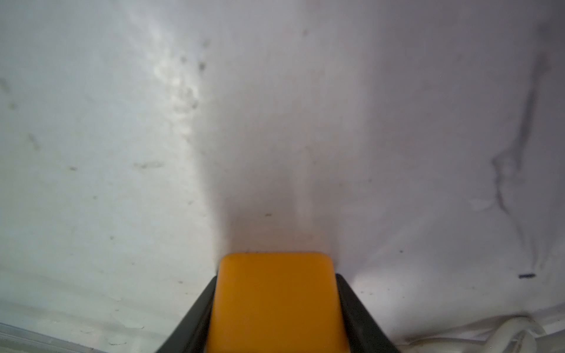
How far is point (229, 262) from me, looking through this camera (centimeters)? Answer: 8.0 cm
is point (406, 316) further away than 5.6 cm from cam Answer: yes
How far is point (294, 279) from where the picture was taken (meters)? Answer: 0.079 m
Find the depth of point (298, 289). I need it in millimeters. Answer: 77 mm
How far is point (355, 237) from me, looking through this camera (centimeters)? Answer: 7.7 cm
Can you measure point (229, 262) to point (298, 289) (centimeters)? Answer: 2.9 cm
